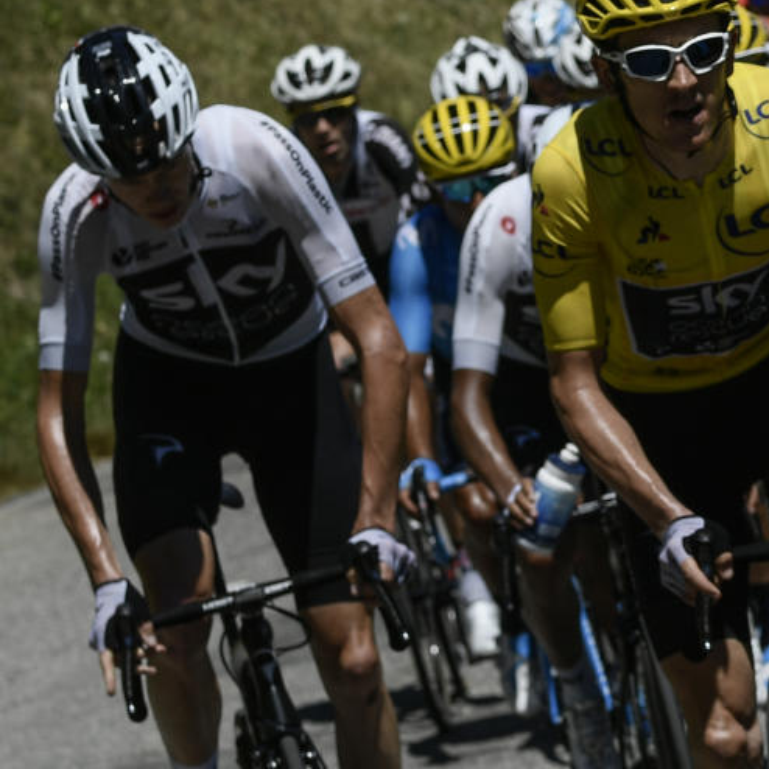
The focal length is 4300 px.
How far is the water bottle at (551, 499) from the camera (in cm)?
1293.0
